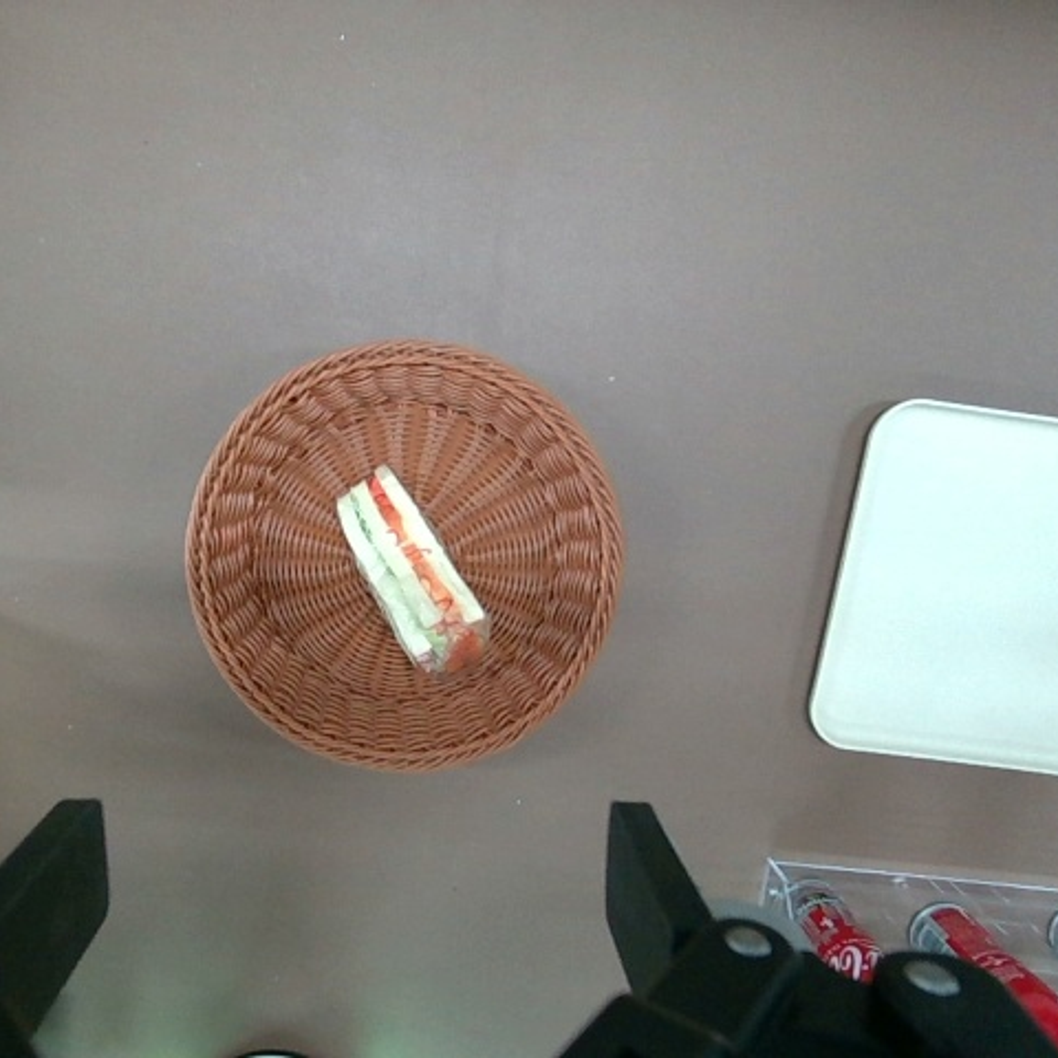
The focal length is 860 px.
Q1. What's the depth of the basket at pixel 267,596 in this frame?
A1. ~61.9 cm.

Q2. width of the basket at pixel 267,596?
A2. ~29.0 cm.

